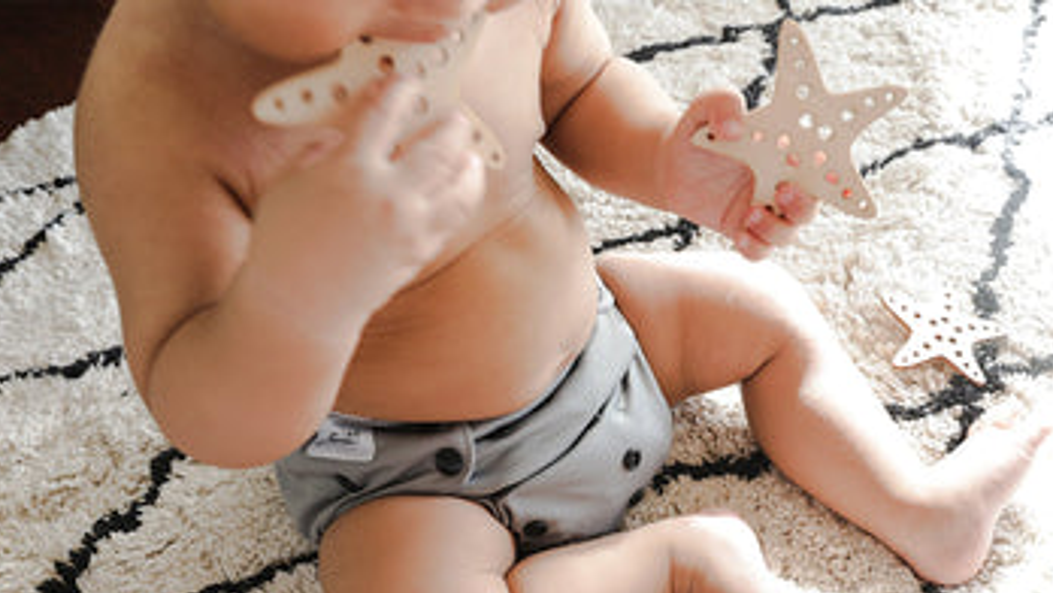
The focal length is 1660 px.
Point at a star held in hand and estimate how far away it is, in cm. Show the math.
Position in the image: (370, 68)
Opposite edges: (252, 101), (461, 77)
Size in the image = sqrt((461 - 252)^2 + (101 - 77)^2) = 210 px
Actual size ≈ 8.0 cm
Depth = focal length * actual size / size in the image = 1660 * 8.0 / 210 = 63.2 cm
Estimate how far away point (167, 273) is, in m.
0.688
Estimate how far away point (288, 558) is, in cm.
92.9
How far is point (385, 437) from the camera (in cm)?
82.7
